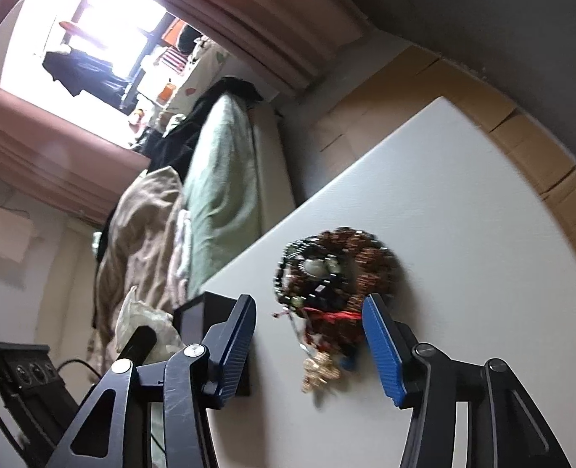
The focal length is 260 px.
### What's the range from the camera to the table at (472, 219)? Roughly is fine.
14 centimeters.

### What's farther from the viewpoint: the bag at (140, 320) or pixel (252, 432)?
Pixel (252, 432).

### Which object has the greater depth, pixel (492, 58) or pixel (408, 297)?
Pixel (492, 58).

### Could you work out the distance between the table at (472, 219) and pixel (159, 126)? Roughly is fine.
190 centimeters.

